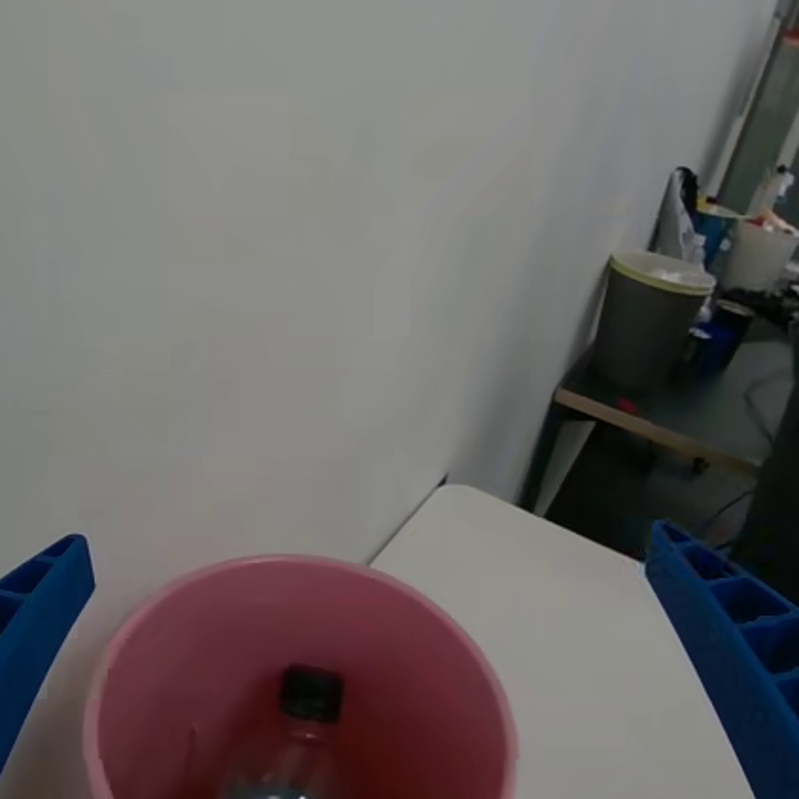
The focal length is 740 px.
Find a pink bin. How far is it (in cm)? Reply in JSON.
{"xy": [431, 745], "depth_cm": 34.5}
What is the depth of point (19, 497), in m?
0.275
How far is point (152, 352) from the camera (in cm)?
31.7
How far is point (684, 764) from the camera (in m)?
0.556
